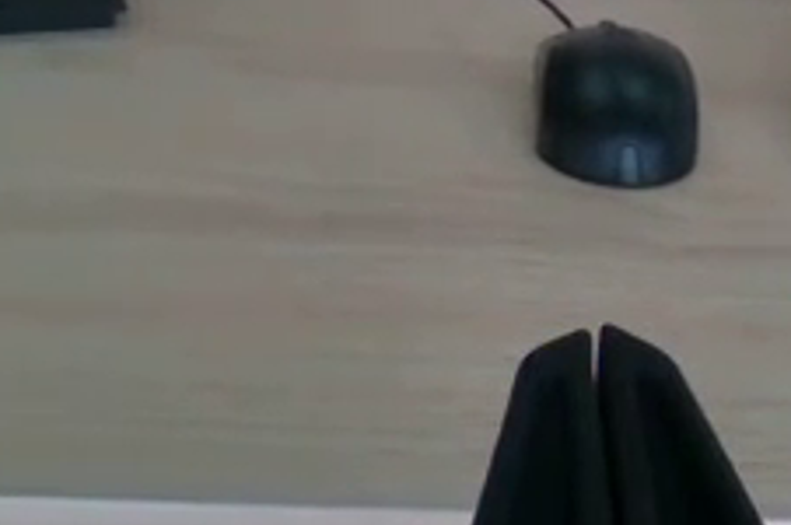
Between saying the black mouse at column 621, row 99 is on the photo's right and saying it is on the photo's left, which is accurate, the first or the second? The first.
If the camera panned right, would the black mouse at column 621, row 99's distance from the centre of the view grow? No.
